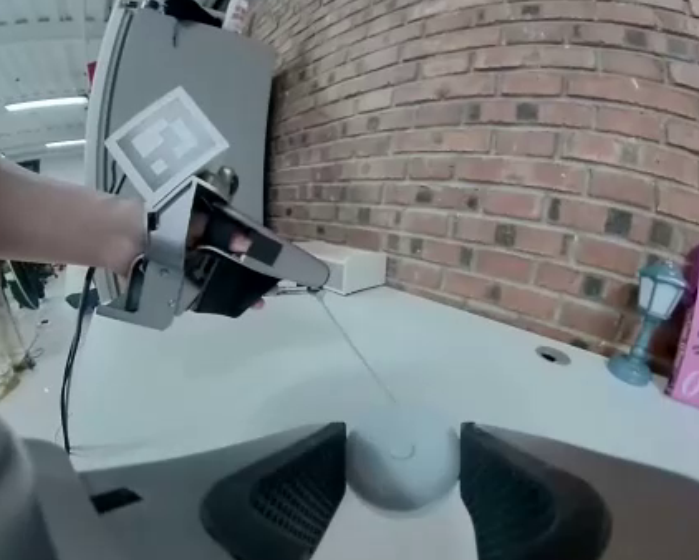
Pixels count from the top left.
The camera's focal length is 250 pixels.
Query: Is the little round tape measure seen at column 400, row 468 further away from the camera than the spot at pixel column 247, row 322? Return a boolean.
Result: false
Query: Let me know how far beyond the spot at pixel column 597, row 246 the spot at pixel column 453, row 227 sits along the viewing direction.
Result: 193 mm
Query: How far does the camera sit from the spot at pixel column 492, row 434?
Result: 70 mm
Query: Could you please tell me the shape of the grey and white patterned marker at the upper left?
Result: Square
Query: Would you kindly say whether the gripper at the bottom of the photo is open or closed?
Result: The gripper is closed around a round, pale object.
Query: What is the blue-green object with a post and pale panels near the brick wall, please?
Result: A small lamp post
